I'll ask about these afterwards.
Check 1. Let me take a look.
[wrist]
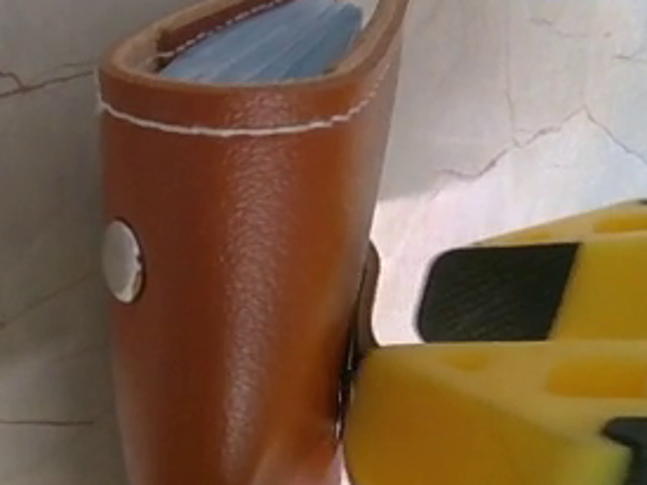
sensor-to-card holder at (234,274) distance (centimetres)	7.1
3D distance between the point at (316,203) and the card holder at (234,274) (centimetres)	0.9
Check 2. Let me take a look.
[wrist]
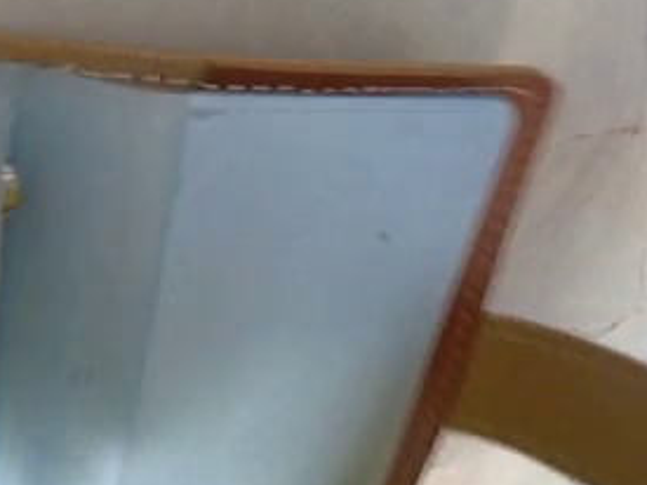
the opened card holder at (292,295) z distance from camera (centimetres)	10.5
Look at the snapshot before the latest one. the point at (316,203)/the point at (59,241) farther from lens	point at (59,241)
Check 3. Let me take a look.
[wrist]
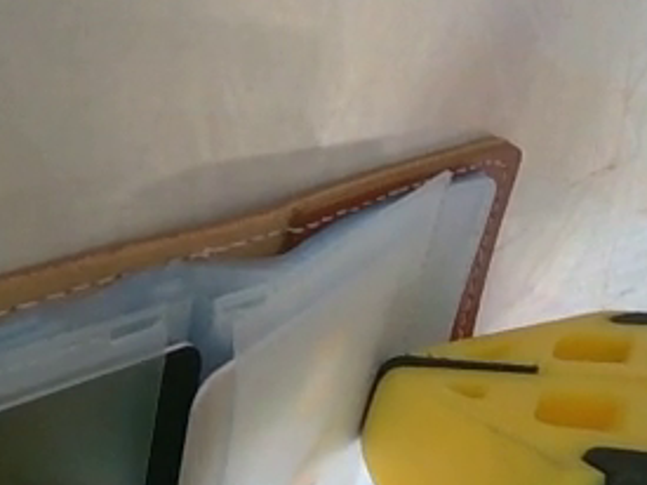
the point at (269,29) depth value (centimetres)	9.4
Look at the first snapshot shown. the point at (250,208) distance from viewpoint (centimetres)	7.0
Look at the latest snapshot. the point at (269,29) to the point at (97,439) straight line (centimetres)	4.5
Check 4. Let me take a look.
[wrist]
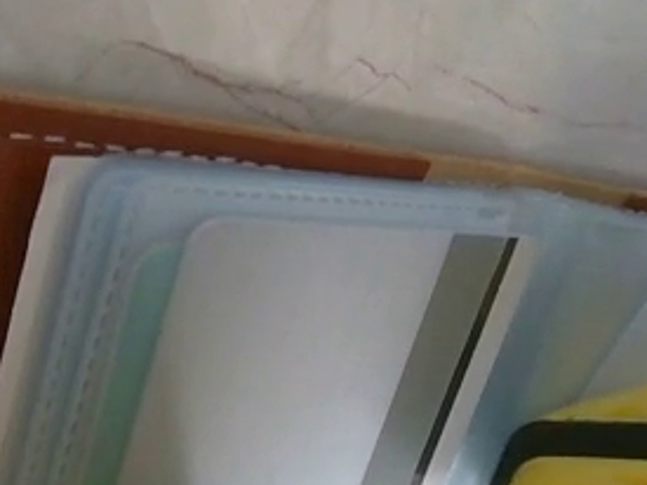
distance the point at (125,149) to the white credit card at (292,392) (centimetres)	3.8
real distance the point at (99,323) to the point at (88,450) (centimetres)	1.3
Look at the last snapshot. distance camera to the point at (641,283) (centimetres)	14.7
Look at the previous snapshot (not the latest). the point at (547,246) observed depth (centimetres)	19.3
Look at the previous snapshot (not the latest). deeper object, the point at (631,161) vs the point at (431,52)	point at (631,161)
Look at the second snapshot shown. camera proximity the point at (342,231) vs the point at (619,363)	point at (342,231)
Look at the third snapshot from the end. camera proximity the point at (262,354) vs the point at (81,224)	point at (81,224)
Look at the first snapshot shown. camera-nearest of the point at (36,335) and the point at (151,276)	point at (151,276)
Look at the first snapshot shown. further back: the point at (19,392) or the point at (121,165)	point at (19,392)
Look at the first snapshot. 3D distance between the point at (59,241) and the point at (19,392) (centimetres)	2.1
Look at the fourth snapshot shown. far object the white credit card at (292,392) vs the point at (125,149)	white credit card at (292,392)
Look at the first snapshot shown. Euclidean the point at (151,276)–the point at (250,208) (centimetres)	1.0
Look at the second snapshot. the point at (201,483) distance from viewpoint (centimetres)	10.8
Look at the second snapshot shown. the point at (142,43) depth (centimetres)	9.7
